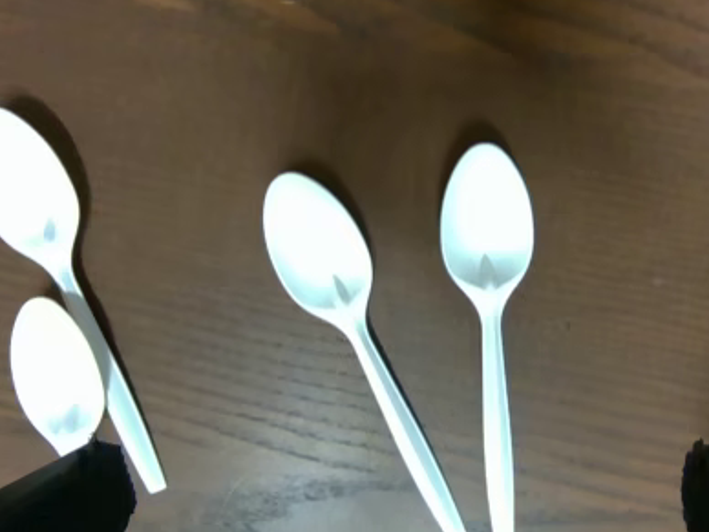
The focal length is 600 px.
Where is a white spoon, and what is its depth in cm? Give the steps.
Position in the image: (52, 357)
Edges: (14, 388), (94, 361)
Apparent size = √((94 − 14)² + (388 − 361)²) = 84 px
True size ≈ 3.5 cm
Distance = focal length × true size ÷ apparent size = 600 × 3.5 ÷ 84 = 25.0 cm
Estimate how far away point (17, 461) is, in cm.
24.9
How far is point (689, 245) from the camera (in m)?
0.250
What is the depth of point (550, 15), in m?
0.247
